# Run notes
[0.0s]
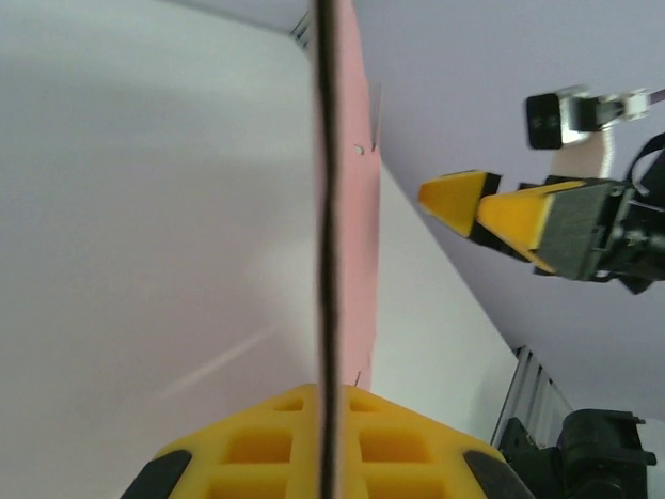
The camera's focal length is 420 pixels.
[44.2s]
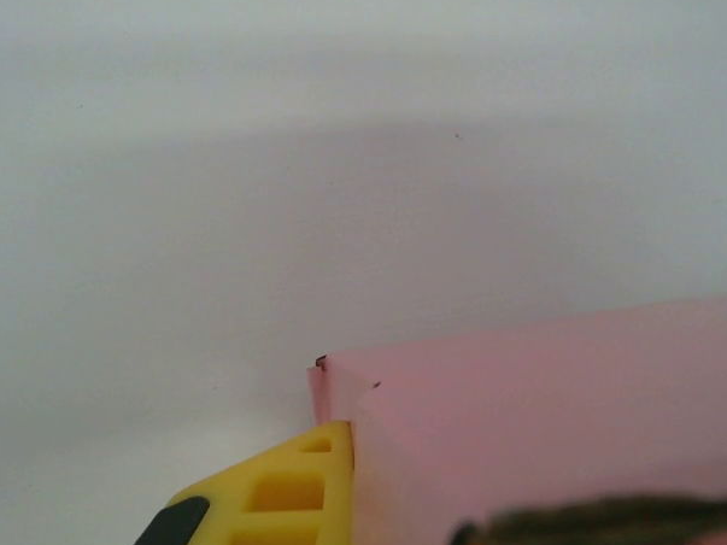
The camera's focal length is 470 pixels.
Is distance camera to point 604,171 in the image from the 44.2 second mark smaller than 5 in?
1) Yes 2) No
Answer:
2
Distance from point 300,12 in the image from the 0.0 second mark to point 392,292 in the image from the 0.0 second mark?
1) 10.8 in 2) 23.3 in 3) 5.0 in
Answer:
2
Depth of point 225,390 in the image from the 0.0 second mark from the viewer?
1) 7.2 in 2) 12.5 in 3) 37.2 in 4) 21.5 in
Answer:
2
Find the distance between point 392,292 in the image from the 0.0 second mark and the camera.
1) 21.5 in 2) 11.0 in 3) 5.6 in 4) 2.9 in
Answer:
1
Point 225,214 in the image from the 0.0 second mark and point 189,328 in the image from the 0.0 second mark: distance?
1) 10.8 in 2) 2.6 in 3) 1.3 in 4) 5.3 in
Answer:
4
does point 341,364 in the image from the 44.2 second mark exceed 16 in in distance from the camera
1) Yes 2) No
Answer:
2
